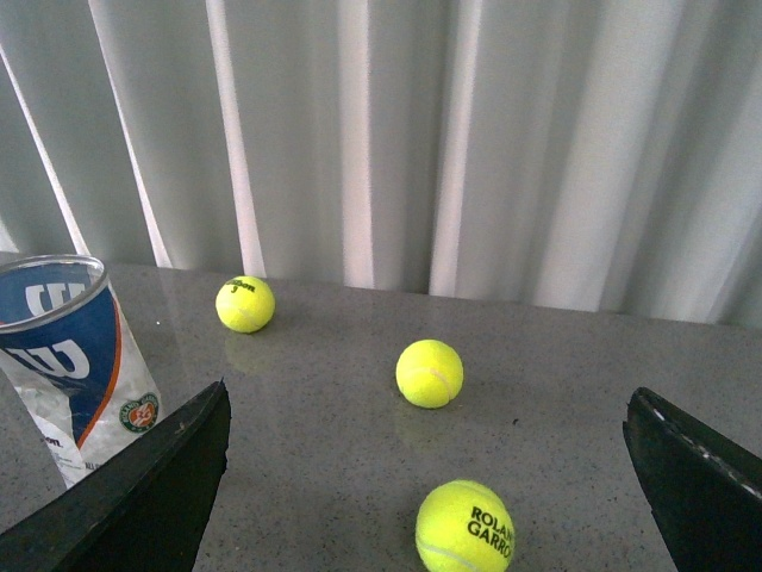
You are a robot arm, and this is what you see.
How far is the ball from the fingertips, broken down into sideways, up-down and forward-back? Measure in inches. right by 1.8, down by 8.3 and forward by 4.3
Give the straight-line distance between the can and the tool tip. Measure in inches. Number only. 9.8
